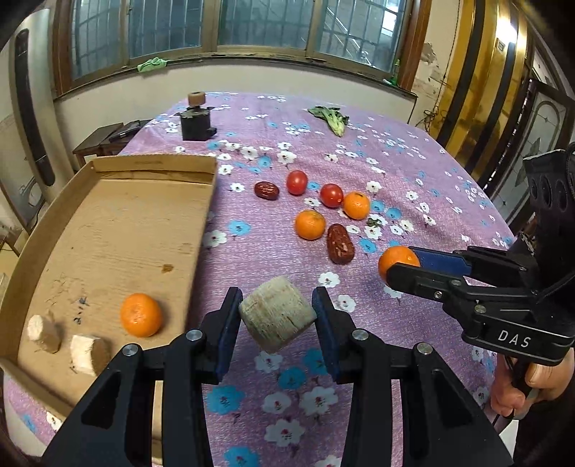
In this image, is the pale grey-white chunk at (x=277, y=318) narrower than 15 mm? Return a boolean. False
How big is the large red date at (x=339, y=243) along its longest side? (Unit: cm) 4.5 cm
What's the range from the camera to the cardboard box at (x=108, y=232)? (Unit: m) 0.195 m
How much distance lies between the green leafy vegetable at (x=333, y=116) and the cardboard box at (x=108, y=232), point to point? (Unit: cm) 53.1 cm
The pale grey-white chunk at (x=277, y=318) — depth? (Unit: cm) 9.5 cm
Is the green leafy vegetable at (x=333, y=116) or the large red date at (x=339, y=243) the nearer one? The large red date
